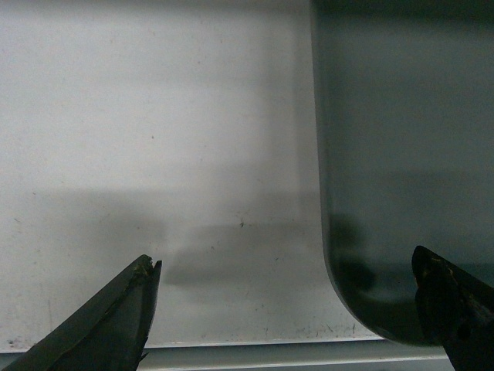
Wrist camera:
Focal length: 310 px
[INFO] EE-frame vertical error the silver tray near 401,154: Up by 0.022 metres
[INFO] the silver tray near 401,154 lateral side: Right
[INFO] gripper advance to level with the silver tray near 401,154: 0.035 metres
